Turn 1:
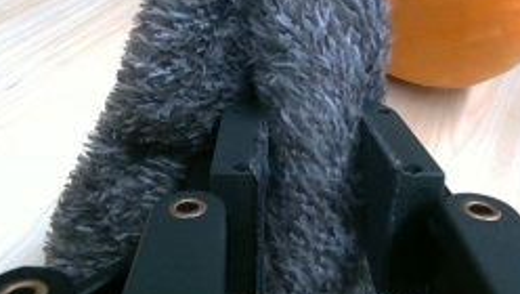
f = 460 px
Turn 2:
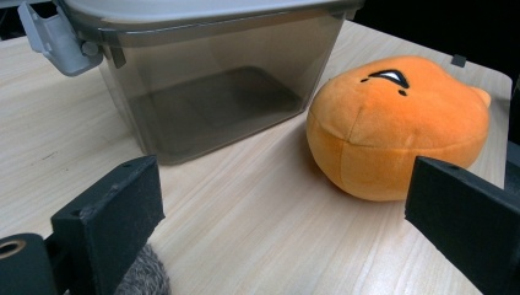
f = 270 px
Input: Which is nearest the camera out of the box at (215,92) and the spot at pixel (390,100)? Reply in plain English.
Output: Comparing the box at (215,92) and the spot at pixel (390,100), the smaller distance from the camera belongs to the spot at pixel (390,100).
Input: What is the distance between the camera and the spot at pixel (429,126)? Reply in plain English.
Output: In camera coordinates, the spot at pixel (429,126) has a depth of 6.4 inches.
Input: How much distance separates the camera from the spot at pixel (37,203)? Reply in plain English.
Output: Relative to the camera, the spot at pixel (37,203) sits at a depth of 7.9 inches.
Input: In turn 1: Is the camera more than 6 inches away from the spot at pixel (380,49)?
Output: nope
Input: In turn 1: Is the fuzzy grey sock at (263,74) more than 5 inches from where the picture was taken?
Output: nope
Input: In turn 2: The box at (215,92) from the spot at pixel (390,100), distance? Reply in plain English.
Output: A straight line from the box at (215,92) to the spot at pixel (390,100) would be 4.9 inches long.
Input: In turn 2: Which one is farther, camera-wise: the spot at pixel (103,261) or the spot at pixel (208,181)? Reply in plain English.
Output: Of the two, the spot at pixel (103,261) and the spot at pixel (208,181), the farther is the spot at pixel (208,181).
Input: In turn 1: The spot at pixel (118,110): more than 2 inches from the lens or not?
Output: yep
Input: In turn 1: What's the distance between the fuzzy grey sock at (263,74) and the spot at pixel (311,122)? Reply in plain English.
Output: Measured in 3D, the distance from the fuzzy grey sock at (263,74) to the spot at pixel (311,122) is 0.6 inches.
